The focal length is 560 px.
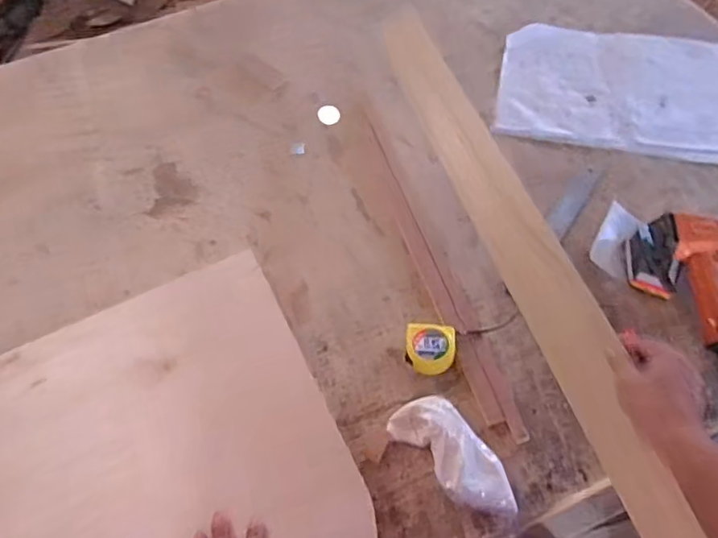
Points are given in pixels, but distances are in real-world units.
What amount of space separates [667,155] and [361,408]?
0.666m

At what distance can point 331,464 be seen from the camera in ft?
2.261

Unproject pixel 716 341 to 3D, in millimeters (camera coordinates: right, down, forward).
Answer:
(463, 94, 721)

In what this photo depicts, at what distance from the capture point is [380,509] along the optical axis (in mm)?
677

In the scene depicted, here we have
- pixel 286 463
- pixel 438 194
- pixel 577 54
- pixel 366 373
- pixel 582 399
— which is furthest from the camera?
pixel 577 54

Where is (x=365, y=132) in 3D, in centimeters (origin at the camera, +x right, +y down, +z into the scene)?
(1.2, -24.4, 99.6)

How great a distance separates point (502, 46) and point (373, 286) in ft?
1.873

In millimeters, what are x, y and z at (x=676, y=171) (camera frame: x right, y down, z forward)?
(520, -159, 913)

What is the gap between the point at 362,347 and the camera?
0.786 metres

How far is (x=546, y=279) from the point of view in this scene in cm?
68.4

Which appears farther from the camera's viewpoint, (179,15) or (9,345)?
(179,15)

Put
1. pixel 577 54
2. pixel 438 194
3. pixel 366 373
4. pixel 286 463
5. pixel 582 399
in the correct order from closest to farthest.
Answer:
pixel 582 399, pixel 286 463, pixel 366 373, pixel 438 194, pixel 577 54

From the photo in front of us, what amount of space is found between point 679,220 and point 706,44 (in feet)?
1.529

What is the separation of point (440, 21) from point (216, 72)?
0.466 m

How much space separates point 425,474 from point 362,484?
0.082 metres

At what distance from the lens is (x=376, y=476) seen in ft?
2.285

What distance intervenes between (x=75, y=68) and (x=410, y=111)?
0.674m

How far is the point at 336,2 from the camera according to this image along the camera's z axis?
1194 mm

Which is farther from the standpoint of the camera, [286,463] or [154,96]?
[154,96]

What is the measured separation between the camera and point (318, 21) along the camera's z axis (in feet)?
3.810

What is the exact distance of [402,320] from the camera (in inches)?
31.61

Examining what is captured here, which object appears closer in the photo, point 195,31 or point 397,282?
point 397,282

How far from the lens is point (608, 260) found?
0.804 meters
